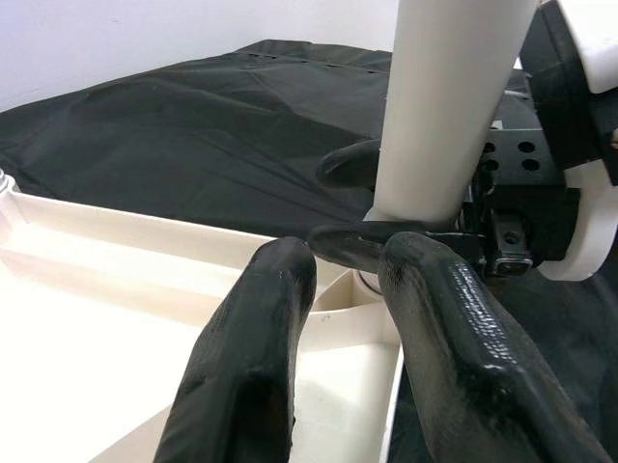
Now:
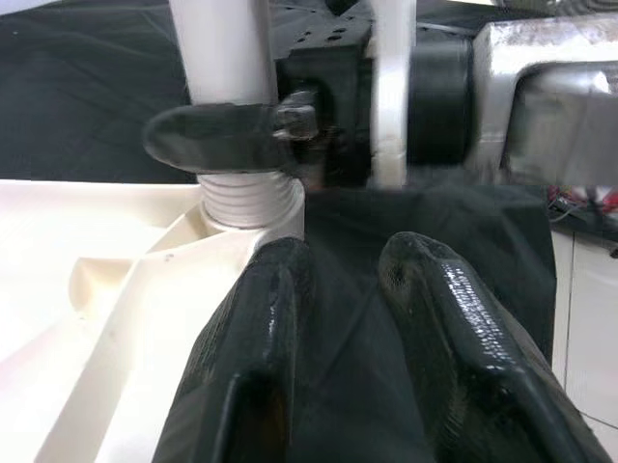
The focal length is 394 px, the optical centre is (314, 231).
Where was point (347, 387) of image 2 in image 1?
hidden
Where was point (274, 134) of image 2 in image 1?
moved
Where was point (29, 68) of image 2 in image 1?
[164, 117]
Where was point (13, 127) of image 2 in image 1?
[153, 166]
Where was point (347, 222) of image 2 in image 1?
hidden
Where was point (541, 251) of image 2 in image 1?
out of view
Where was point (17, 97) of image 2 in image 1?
[156, 141]
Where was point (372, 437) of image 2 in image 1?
out of view
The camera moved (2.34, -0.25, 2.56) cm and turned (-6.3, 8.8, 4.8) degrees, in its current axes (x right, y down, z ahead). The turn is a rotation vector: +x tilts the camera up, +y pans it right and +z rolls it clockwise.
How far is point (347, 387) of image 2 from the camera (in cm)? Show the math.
In image 1: hidden, so can't triangulate
Depth ≈ 15.4 cm
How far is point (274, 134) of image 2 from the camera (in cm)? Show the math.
In image 1: it moved, so can't triangulate
Depth ≈ 12.7 cm
